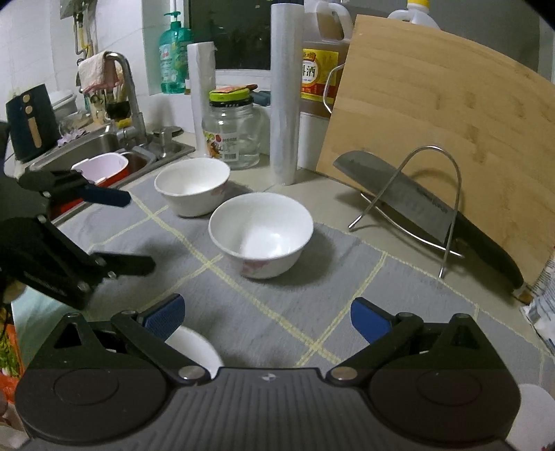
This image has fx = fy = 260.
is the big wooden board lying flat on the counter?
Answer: No, it's propped upright at the back.
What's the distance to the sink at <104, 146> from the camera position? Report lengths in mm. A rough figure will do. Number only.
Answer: 821
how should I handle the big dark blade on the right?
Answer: Grip its handle, keep clear of the edge.
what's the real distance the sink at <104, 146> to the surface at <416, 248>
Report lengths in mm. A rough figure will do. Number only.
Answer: 1054
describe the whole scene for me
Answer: A kitchen counter is covered with a grey cloth with yellowish stripes, and several white bowls and cups sit on it. A large wooden board leans at the back right with a dark blade and a bent metal stand in front of it, and a sink is on the left. Black gripper parts show at the left and along the bottom.
